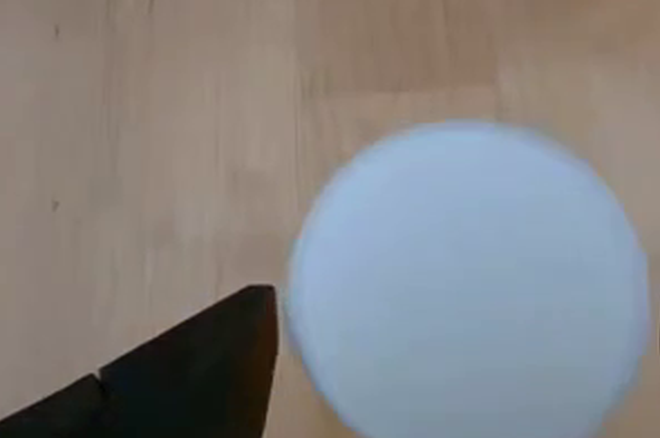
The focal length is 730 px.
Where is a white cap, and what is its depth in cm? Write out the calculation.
Pixel: (468, 298)
Edge pixels: (307, 216), (633, 379)
Size in pixels = √((633 − 307)² + (379 − 216)²) = 364 px
Physical size ≈ 4.6 cm
Distance = focal length × physical size / size in pixels = 730 × 4.6 / 364 = 9.2 cm
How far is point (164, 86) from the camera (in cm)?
17.4
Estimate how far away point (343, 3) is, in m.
0.18
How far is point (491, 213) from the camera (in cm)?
9.7
